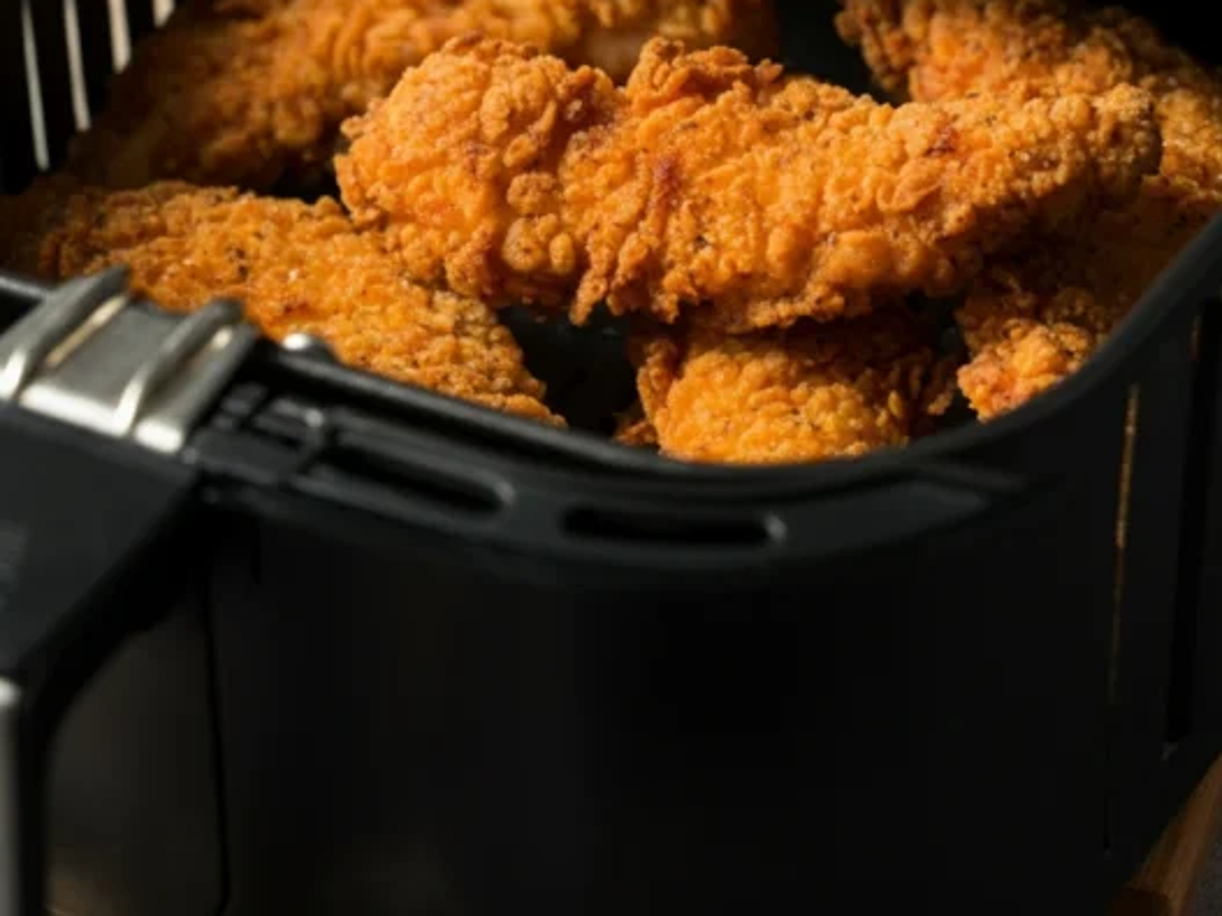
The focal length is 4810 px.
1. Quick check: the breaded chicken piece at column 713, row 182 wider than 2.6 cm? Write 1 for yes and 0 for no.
1
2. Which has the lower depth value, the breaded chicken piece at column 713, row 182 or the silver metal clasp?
The silver metal clasp.
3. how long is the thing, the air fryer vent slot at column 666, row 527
2.8 cm.
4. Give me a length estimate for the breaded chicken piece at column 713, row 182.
12.5 cm.
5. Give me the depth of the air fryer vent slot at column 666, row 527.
62.0 cm.
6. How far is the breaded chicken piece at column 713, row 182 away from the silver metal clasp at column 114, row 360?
13.9 cm.
